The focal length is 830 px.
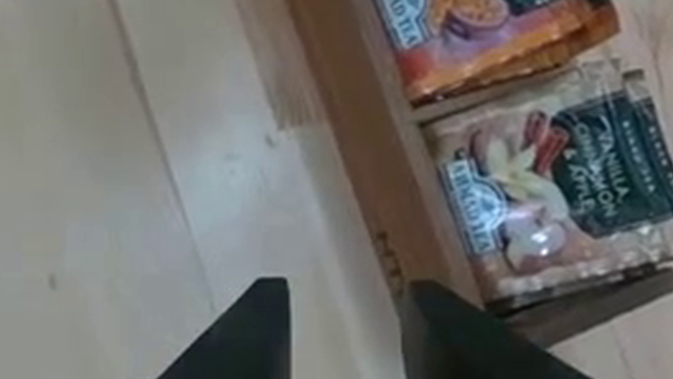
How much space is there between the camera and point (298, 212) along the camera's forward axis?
0.306 metres

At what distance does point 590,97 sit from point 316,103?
0.099 m

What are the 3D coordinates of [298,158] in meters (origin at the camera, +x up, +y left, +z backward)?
(0.012, 0.015, -0.310)

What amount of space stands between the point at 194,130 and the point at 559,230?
131mm

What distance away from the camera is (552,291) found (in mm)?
277

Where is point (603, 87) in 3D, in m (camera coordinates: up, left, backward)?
(0.034, -0.087, -0.278)

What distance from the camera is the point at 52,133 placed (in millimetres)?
279

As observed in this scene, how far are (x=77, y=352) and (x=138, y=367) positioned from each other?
2.1 centimetres

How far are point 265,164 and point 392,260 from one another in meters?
0.058

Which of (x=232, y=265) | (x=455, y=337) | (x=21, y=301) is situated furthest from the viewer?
(x=232, y=265)

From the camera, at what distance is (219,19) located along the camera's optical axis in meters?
0.309

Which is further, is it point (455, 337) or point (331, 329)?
point (331, 329)

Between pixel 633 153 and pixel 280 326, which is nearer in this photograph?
pixel 280 326

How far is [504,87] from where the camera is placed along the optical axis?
284 millimetres

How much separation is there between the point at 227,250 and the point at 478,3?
122 mm

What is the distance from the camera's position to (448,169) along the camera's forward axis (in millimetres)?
284

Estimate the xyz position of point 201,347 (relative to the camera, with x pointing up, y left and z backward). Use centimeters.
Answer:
(-1.6, 1.4, -8.4)

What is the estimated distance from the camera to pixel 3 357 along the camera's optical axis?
10.24 inches

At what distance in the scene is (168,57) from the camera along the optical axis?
11.78 inches

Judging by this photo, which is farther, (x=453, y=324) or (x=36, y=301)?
(x=36, y=301)

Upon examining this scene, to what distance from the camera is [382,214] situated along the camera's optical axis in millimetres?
302

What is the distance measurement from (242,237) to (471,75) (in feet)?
0.322

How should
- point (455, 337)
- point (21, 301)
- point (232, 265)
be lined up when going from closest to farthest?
point (455, 337)
point (21, 301)
point (232, 265)
